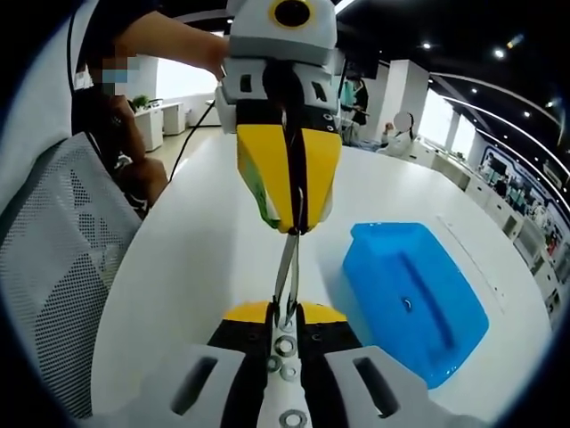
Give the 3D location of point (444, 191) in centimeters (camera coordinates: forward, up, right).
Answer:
(53.4, 10.5, 61.3)

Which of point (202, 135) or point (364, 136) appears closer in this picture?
point (202, 135)

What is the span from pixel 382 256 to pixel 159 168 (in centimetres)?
85.9

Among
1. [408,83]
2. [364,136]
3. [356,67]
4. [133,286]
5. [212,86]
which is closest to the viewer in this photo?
[133,286]

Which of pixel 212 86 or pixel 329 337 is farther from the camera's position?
pixel 212 86

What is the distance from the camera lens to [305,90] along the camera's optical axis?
3.82 inches

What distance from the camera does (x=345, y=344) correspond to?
0.206 ft

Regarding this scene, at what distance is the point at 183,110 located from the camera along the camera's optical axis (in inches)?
122.02

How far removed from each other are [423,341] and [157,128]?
12.011ft

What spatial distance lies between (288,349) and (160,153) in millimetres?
3171

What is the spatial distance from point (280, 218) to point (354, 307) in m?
0.139

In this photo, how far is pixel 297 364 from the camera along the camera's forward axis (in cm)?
11.2

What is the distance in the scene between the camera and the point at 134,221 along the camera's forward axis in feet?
0.643

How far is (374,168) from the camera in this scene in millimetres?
520

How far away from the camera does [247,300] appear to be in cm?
15.3

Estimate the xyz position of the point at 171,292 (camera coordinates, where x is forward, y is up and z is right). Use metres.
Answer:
(0.141, -0.069, -0.107)

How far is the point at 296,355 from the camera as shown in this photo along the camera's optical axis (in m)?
0.118
